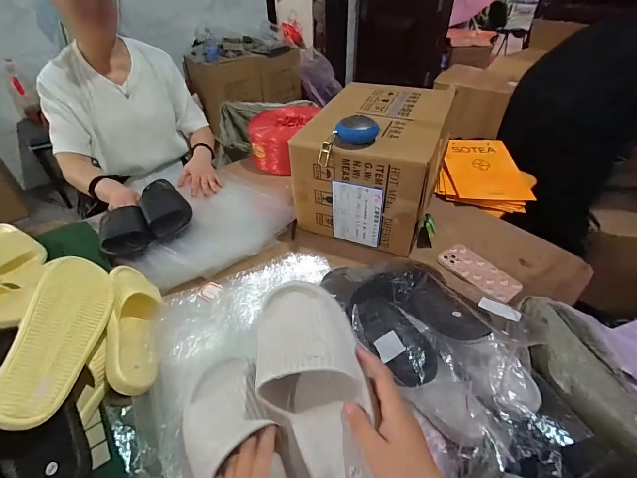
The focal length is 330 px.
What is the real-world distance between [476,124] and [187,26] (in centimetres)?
183.1

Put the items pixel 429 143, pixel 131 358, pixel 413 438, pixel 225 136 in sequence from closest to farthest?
pixel 413 438 < pixel 131 358 < pixel 429 143 < pixel 225 136

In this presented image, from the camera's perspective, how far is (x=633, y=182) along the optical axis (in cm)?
116.6

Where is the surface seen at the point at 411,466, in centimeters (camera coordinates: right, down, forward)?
(8.3, 20.2, 28.8)

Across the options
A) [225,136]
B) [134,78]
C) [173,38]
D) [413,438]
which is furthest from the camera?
[173,38]

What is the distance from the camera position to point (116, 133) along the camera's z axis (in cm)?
97.1

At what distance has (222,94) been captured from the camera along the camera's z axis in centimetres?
215.7

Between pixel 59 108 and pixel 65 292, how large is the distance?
0.684m

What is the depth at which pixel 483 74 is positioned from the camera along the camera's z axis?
1.743 metres

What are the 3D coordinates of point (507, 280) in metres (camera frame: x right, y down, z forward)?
(0.377, 0.084, 0.648)

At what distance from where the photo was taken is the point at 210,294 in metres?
0.584

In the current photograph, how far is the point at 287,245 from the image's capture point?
2.490 ft

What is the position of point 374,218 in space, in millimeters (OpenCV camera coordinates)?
(118, -42, 687)

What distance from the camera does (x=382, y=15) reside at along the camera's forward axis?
7.919 feet

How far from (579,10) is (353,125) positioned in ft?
6.385

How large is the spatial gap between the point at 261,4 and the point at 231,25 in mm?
253

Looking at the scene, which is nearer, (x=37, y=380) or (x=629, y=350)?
(x=37, y=380)

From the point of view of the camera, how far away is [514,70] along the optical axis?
163.4 cm

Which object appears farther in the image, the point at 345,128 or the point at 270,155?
the point at 270,155

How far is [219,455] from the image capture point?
34.8cm

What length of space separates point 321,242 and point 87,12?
0.836 metres

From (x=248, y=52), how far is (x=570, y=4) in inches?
71.26
